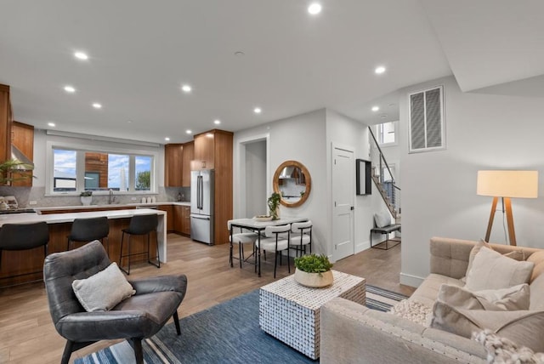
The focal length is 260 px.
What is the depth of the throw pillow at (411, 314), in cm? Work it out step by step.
Edges: (390, 309), (430, 323)
Actual size ≈ 31.3 cm
Apparent size = √((430 − 390)² + (323 − 309)²) = 42 px
Distance = focal length × actual size ÷ apparent size = 260 × 31.3 ÷ 42 = 193.8 cm
